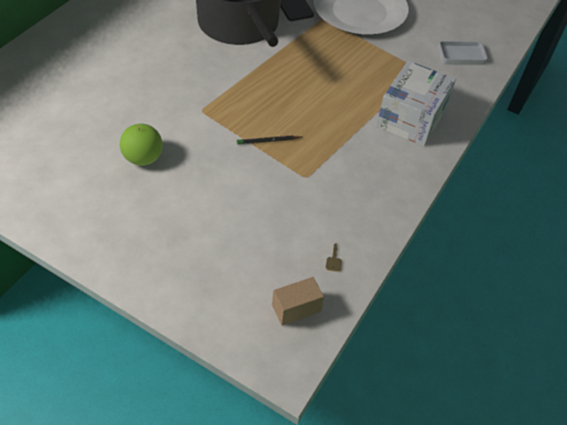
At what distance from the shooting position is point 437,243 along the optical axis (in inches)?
83.83

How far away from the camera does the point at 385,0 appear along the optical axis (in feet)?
5.504

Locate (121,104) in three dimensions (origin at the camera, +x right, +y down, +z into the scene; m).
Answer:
(-0.339, -0.225, 1.411)

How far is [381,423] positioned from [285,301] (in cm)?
82.7

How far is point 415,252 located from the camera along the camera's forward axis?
2.101m

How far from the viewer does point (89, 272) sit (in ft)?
3.799

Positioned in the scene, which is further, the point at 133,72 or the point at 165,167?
the point at 133,72

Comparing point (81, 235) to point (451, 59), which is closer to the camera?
point (81, 235)

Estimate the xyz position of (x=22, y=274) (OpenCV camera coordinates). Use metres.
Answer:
(-0.760, 0.182, 1.964)

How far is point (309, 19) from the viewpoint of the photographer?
1629 millimetres

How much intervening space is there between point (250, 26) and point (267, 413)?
0.976 m

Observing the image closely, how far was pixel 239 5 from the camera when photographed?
1466 millimetres

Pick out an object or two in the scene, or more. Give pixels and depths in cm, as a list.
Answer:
- tray (462,52): 157.9 cm

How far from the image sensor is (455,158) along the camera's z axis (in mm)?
1374

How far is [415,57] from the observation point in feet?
5.130

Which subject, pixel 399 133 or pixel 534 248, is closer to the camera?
pixel 399 133

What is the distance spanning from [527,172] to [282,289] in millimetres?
1525

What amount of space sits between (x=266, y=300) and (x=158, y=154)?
36.4 cm
